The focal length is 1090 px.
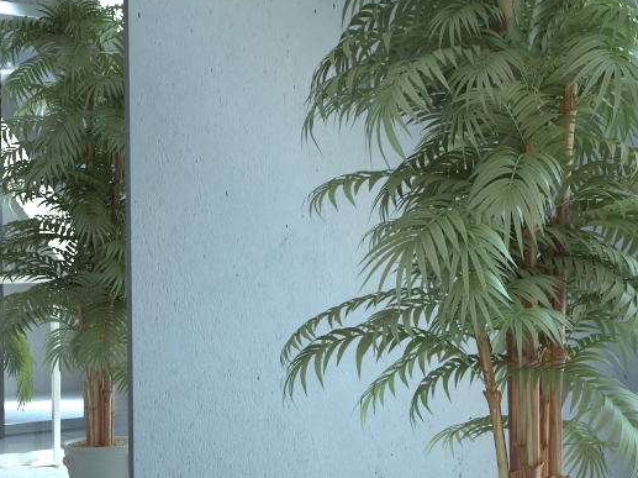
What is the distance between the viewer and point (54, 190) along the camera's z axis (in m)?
2.75

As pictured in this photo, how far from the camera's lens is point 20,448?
105 inches

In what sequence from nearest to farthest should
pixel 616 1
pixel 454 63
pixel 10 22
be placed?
1. pixel 454 63
2. pixel 616 1
3. pixel 10 22

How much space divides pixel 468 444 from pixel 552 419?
1369 mm

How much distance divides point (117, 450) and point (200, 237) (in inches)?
23.7

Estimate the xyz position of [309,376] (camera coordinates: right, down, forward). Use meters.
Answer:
(-0.03, 0.40, 3.15)

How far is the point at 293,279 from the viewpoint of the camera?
313 centimetres

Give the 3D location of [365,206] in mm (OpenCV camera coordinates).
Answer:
(140, -96, 3287)

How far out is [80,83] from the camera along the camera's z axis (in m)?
2.80

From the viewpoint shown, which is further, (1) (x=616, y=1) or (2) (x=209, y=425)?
(2) (x=209, y=425)

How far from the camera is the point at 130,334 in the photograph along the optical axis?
2847mm

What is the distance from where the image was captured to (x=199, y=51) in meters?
2.98

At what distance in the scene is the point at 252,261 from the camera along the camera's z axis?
3.05 metres

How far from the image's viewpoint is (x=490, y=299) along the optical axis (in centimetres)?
178

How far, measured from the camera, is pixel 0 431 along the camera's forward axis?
2.65m

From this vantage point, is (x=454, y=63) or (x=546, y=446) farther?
(x=546, y=446)

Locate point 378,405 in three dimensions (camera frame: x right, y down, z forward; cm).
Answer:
(18, 50, 329)

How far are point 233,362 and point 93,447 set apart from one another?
0.45 metres

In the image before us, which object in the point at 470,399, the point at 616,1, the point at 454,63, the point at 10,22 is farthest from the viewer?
the point at 470,399

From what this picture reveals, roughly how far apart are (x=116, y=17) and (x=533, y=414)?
1508 millimetres

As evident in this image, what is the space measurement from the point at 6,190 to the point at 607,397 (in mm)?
1521

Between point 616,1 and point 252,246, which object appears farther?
point 252,246

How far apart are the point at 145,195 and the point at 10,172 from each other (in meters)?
0.36
